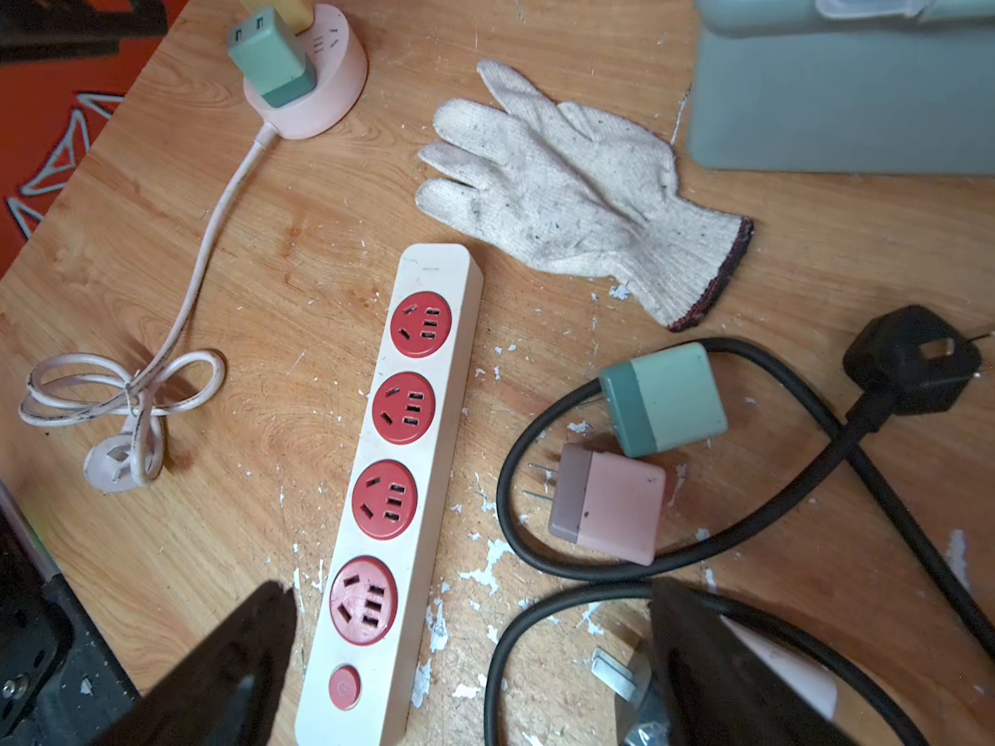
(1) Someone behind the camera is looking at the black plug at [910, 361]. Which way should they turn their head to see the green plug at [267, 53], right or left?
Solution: Left.
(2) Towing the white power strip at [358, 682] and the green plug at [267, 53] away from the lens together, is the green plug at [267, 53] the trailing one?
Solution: No.
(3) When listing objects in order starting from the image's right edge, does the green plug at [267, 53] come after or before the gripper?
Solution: After.
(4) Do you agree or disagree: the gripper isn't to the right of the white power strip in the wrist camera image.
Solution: Disagree.
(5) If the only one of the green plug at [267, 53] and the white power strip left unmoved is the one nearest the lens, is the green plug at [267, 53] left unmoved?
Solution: No.
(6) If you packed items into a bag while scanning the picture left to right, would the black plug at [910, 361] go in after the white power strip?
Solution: Yes.
